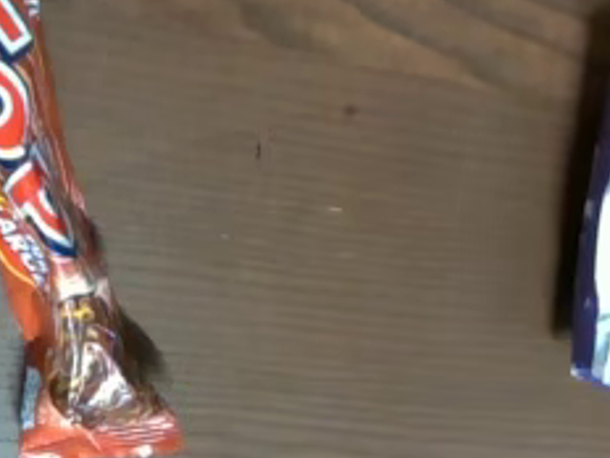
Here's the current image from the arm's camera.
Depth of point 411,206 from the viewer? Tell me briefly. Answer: Roughly 33.6cm from the viewpoint.
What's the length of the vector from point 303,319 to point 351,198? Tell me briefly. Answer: They're about 4.7cm apart.
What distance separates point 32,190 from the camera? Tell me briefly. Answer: That's 23.2cm.
